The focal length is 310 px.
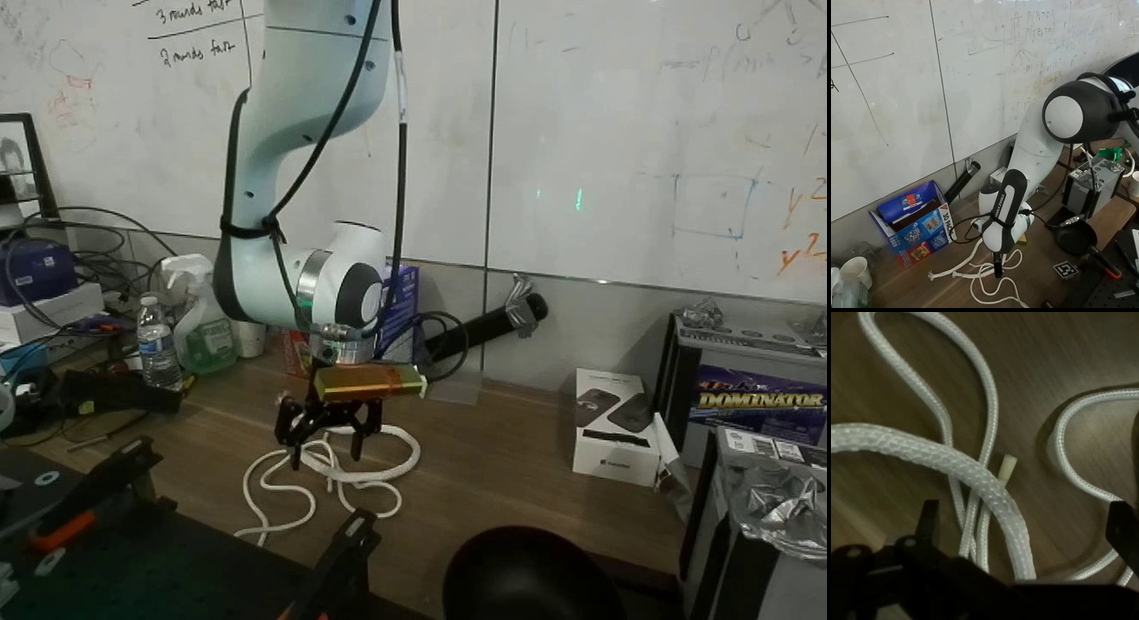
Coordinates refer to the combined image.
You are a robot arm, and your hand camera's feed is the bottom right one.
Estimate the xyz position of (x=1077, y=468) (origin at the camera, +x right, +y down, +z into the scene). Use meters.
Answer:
(0.057, 0.002, 0.200)

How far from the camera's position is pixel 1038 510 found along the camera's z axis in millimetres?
202

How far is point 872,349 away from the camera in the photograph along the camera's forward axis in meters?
0.150

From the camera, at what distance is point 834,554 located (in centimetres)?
10.3

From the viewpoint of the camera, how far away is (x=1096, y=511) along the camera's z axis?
0.214 meters

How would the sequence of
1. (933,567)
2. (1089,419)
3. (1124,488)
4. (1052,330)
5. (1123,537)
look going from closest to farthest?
(933,567)
(1123,537)
(1052,330)
(1089,419)
(1124,488)

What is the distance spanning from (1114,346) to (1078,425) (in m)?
0.047

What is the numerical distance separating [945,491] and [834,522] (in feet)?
0.210

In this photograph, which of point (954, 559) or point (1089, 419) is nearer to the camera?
point (954, 559)

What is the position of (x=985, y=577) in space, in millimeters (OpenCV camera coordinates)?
(0, 32, 89)

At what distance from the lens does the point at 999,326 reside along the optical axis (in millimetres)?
162

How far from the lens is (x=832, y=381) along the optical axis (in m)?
0.149

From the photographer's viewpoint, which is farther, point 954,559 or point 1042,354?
point 1042,354

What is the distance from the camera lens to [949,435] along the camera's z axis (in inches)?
6.69

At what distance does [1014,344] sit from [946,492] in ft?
0.295

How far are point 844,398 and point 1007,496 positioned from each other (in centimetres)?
10.0

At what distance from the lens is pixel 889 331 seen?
150 millimetres

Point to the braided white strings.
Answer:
[853,437]
